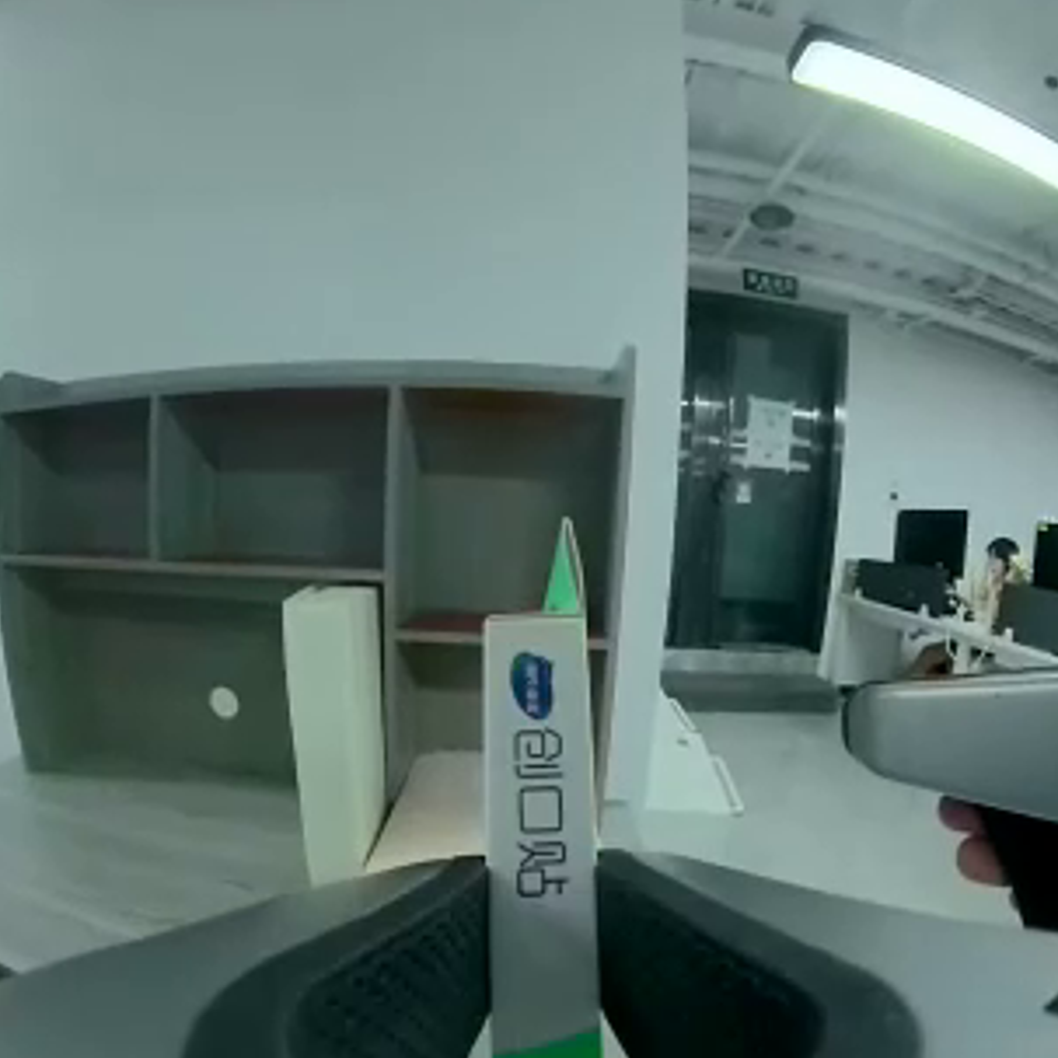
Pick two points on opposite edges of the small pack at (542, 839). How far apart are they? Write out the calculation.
Real size ≈ 2.3 cm
Edge pixels: (488, 841), (596, 838)
Size in pixels = √((596 − 488)² + (841 − 838)²) = 108 px
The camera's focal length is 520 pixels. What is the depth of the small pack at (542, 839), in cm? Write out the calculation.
Depth = focal length × real size ÷ size in pixels = 520 × 2.3 ÷ 108 = 11.1 cm
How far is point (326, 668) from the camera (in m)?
0.458
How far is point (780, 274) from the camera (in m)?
2.432
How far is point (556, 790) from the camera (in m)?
0.109
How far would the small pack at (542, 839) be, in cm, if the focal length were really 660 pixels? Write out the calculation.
Depth = focal length × real size ÷ size in pixels = 660 × 2.3 ÷ 108 = 14.1 cm
